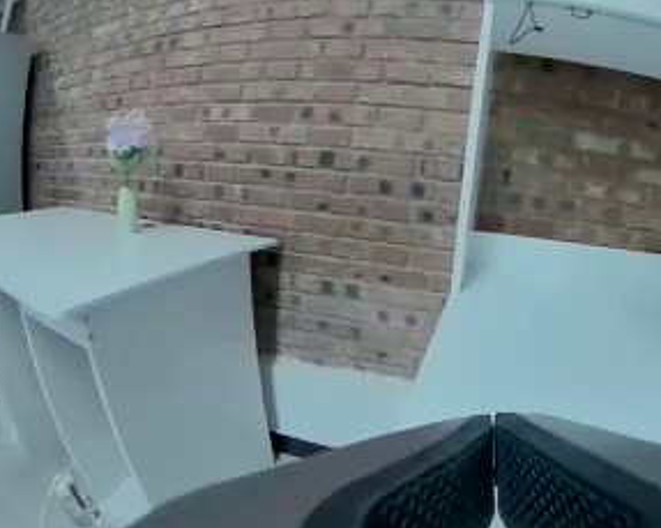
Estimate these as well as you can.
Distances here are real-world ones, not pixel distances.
- I want to know how far the spot at (194, 289) is from the spot at (305, 171).
- roughly 0.411 m
- For this image, is the spot at (194, 289) less than 0.39 m away from the camera?
- no
- Which lies at a shorter distance from the camera: the spot at (305, 171) or the spot at (544, 153)?
- the spot at (544, 153)
- Work out how far the spot at (295, 192) is from the spot at (563, 213).
- roughly 0.718 m
- What is the true 3D distance from the spot at (266, 171) to the spot at (544, 153)?
- roughly 0.759 m
- Give me the range from the camera to the spot at (388, 390).
- roughly 1.007 m
